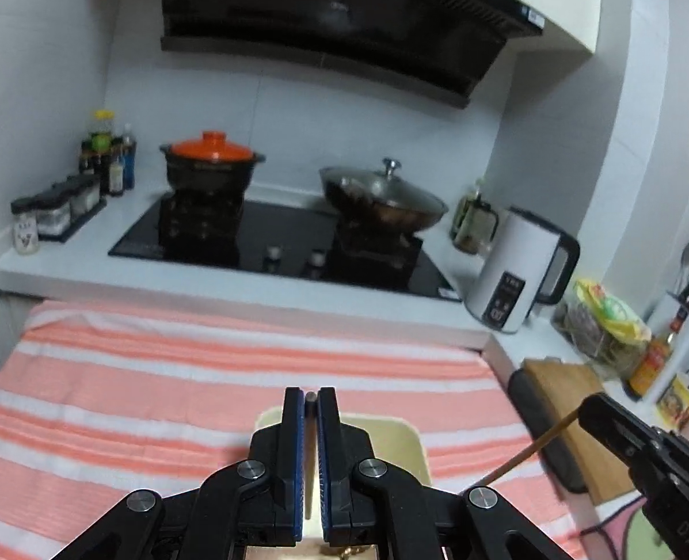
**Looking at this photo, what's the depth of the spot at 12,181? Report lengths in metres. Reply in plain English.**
The camera is 0.457 metres from the spot at 12,181.

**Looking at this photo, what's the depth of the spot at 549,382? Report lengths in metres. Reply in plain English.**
The camera is 0.544 metres from the spot at 549,382.

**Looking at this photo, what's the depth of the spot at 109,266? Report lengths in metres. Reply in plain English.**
The camera is 0.542 metres from the spot at 109,266.

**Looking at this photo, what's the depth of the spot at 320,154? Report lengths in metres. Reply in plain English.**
The camera is 1.037 metres from the spot at 320,154.

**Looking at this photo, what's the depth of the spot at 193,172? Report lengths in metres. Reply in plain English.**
The camera is 0.676 metres from the spot at 193,172.

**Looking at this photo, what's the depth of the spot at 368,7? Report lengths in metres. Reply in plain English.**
The camera is 0.684 metres from the spot at 368,7.

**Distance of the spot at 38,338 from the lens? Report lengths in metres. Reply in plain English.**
Depth: 0.406 metres.

